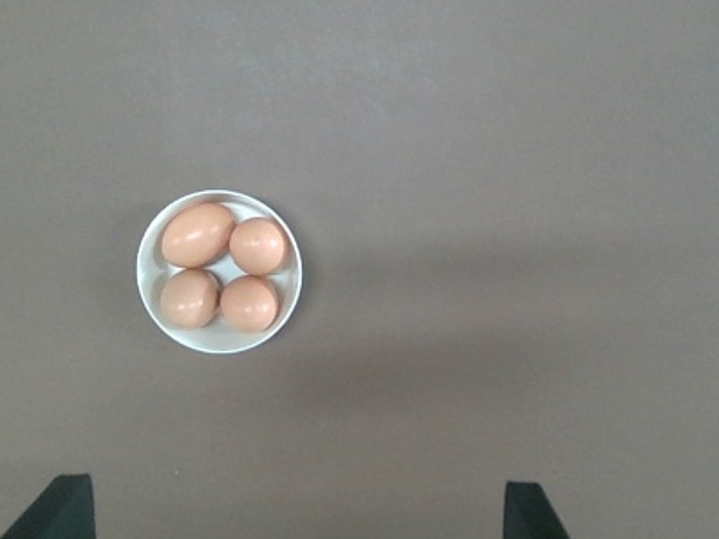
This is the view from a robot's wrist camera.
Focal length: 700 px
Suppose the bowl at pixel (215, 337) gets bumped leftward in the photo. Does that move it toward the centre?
no
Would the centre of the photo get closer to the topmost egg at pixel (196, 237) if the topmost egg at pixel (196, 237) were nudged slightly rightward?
yes
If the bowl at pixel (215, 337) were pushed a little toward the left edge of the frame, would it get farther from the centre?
yes
